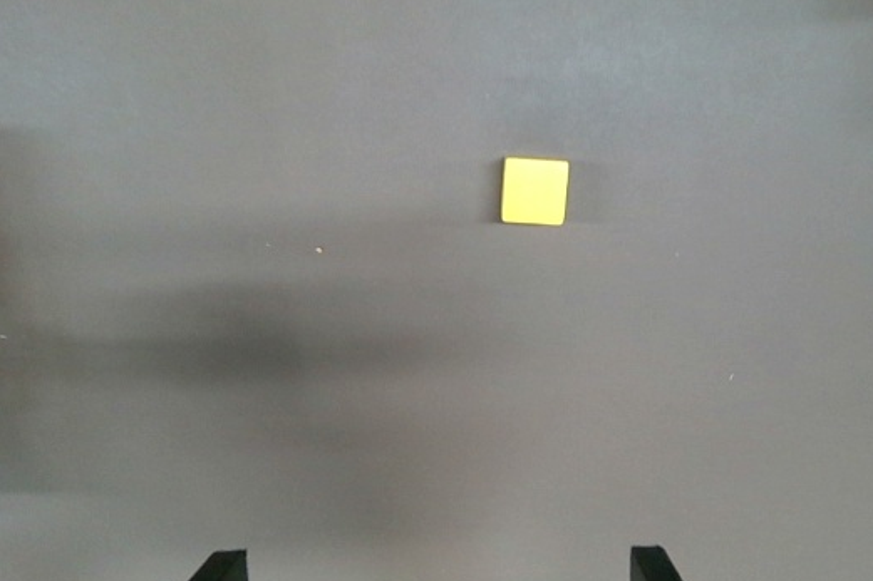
Q: Before I do anything, I need to know how wide the block at [533, 193] is.
A: Just about 54 millimeters.
Q: Estimate the camera's range to the block at [533, 193].
A: It's roughly 508 millimeters from the lens.
